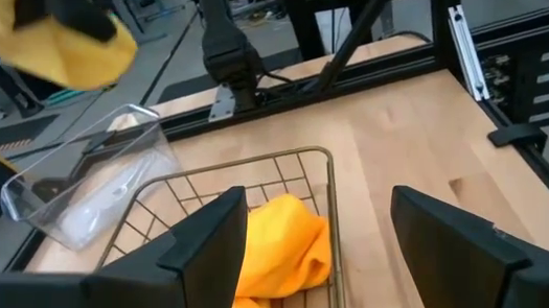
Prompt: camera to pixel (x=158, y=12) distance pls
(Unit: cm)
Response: ~555.5 centimeters

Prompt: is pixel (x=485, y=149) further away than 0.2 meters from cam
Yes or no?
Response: Yes

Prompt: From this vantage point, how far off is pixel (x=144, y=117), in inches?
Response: ~24.1 inches

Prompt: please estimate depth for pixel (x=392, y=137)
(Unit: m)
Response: ~0.508 meters

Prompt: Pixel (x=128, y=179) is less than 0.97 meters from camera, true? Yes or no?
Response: Yes

